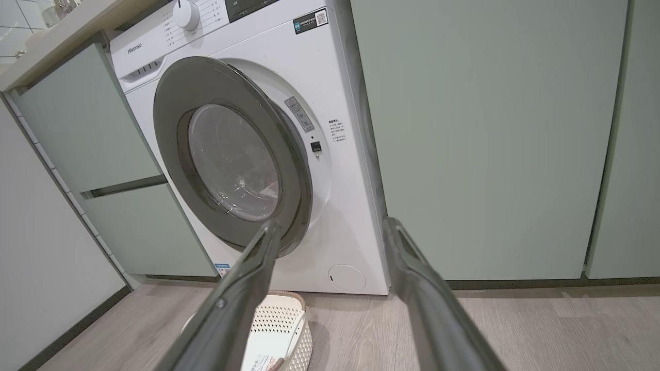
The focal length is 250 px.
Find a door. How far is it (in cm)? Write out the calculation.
Pixel: (172, 108)
Edges: (172, 64), (294, 247)
Apparent size = sqrt((294 - 172)^2 + (247 - 64)^2) = 220 px
Real size ≈ 51.0 cm
Depth = focal length * real size / apparent size = 250 * 51.0 / 220 = 58.0 cm
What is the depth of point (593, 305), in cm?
56.9
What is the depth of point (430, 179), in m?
0.542
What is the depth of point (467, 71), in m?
0.441
